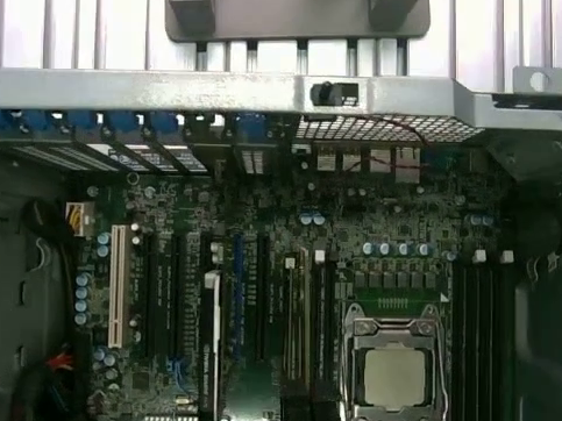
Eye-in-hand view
In this image, the depth of the spot at pixel (x=386, y=0) is roughly 33cm.
Measured point to point, the motherboard at (x=258, y=289) and the processor socket at (x=396, y=375) are 12cm apart.
The scene depth at the processor socket at (x=396, y=375) is 33cm.
The distance from the camera to the motherboard at (x=258, y=289) comes out to 32cm.
The segment joining the spot at pixel (x=386, y=0) and the spot at pixel (x=104, y=242) has a length of 26cm.
Seen from the camera, the spot at pixel (x=360, y=278) lies at a depth of 33cm.
From the viewpoint of this photo, the spot at pixel (x=378, y=49) is 37cm away.
The 3D distance between the spot at pixel (x=445, y=180) and the spot at pixel (x=500, y=232) comes to 6cm.
